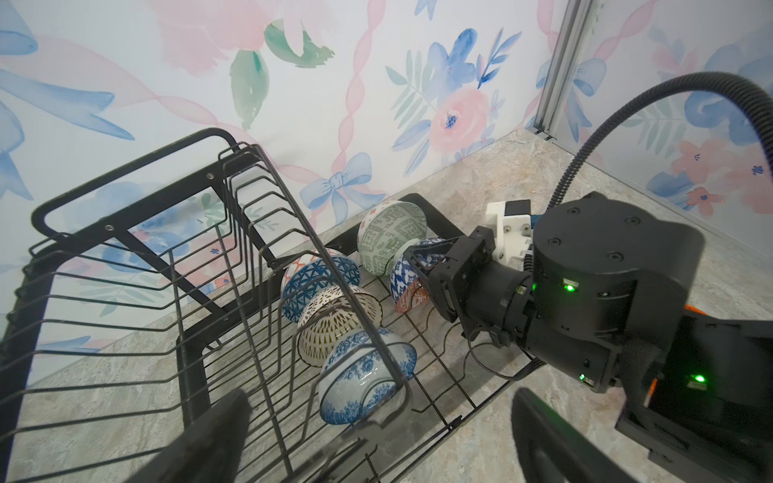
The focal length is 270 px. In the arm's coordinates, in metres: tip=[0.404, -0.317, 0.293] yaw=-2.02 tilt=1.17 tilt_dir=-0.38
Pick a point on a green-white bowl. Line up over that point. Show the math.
Green-white bowl: at (390, 236)
Going straight down, the gripper lands at: (389, 421)
Error right in the picture: about -0.010 m
Error up in the picture: about 0.237 m
Picture right, in the arm's axes = (cos(yaw), sin(yaw)) = (cos(-2.02), sin(-2.02)) = (-0.434, -0.901)
Picture up, in the arm's axes = (-sin(yaw), cos(yaw)) = (0.901, -0.434)
Move = error right * picture right + error up * picture up = -0.010 * (-0.434, -0.901) + 0.237 * (0.901, -0.434) = (0.218, -0.094) m
Goal = tip + move = (0.404, -0.317) + (0.218, -0.094) = (0.622, -0.411) m
Length of the move = sqrt(0.218^2 + (-0.094)^2) = 0.237 m
Lined up to begin with (within 0.02 m)? 0.237 >= 0.02, so no
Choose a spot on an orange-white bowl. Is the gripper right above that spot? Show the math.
Orange-white bowl: at (301, 261)
Going straight down, the gripper lands at: (389, 421)
Error right in the picture: about -0.123 m
Error up in the picture: about 0.189 m
Picture right, in the arm's axes = (cos(yaw), sin(yaw)) = (cos(-2.02), sin(-2.02)) = (-0.434, -0.901)
Picture up, in the arm's axes = (-sin(yaw), cos(yaw)) = (0.901, -0.434)
Move = error right * picture right + error up * picture up = -0.123 * (-0.434, -0.901) + 0.189 * (0.901, -0.434) = (0.224, 0.029) m
Goal = tip + move = (0.404, -0.317) + (0.224, 0.029) = (0.628, -0.288) m
Length of the move = sqrt(0.224^2 + 0.029^2) = 0.226 m
Lined up (within 0.02 m)? 0.226 >= 0.02, so no
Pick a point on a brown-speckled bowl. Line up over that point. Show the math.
Brown-speckled bowl: at (334, 321)
Going straight down, the gripper lands at: (389, 421)
Error right in the picture: about -0.083 m
Error up in the picture: about 0.126 m
Picture right, in the arm's axes = (cos(yaw), sin(yaw)) = (cos(-2.02), sin(-2.02)) = (-0.434, -0.901)
Picture up, in the arm's axes = (-sin(yaw), cos(yaw)) = (0.901, -0.434)
Move = error right * picture right + error up * picture up = -0.083 * (-0.434, -0.901) + 0.126 * (0.901, -0.434) = (0.150, 0.020) m
Goal = tip + move = (0.404, -0.317) + (0.150, 0.020) = (0.554, -0.297) m
Length of the move = sqrt(0.150^2 + 0.020^2) = 0.151 m
Lined up to begin with (within 0.02 m)? 0.151 >= 0.02, so no
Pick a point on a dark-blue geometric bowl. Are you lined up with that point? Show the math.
Dark-blue geometric bowl: at (320, 283)
Going straight down, the gripper lands at: (389, 421)
Error right in the picture: about -0.101 m
Error up in the picture: about 0.169 m
Picture right, in the arm's axes = (cos(yaw), sin(yaw)) = (cos(-2.02), sin(-2.02)) = (-0.434, -0.901)
Picture up, in the arm's axes = (-sin(yaw), cos(yaw)) = (0.901, -0.434)
Move = error right * picture right + error up * picture up = -0.101 * (-0.434, -0.901) + 0.169 * (0.901, -0.434) = (0.196, 0.018) m
Goal = tip + move = (0.404, -0.317) + (0.196, 0.018) = (0.600, -0.299) m
Length of the move = sqrt(0.196^2 + 0.018^2) = 0.197 m
Lined up (within 0.02 m)? 0.197 >= 0.02, so no
